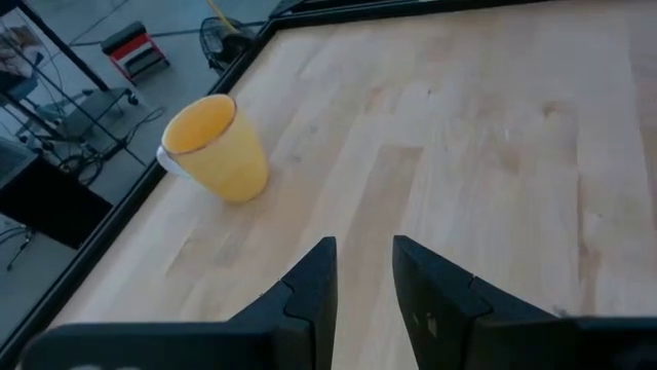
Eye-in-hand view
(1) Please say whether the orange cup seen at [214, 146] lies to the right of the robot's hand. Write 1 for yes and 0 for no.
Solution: 0
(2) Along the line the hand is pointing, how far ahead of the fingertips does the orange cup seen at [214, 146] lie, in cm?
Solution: Around 21.0 centimeters to go.
